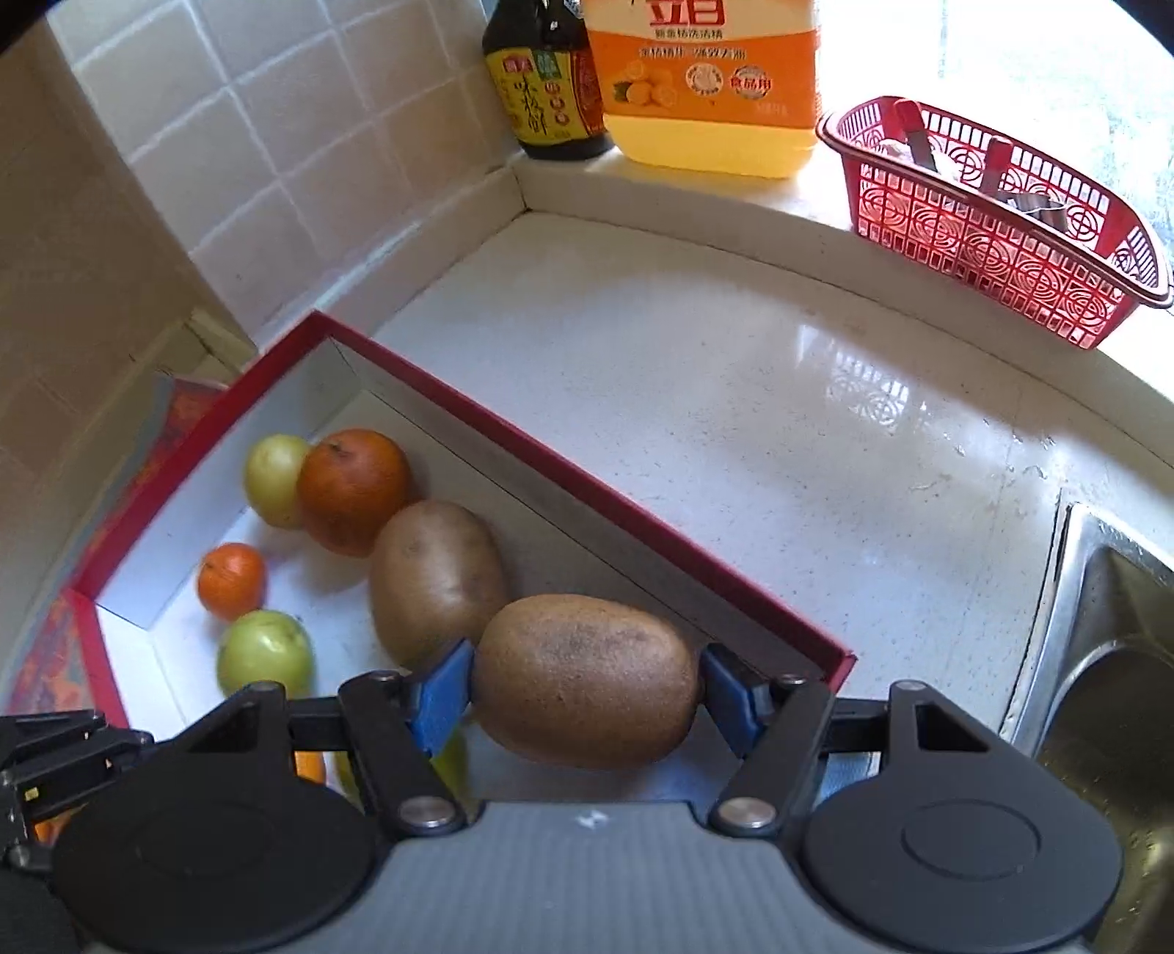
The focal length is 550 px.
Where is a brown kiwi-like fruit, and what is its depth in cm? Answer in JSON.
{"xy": [577, 680], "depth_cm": 11.8}
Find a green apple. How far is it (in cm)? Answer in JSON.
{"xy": [266, 643], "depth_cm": 19.4}
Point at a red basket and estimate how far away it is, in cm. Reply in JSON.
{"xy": [976, 240], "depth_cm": 19.1}
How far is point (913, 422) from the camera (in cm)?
23.9
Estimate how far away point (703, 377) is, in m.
0.28
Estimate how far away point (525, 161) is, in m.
0.36
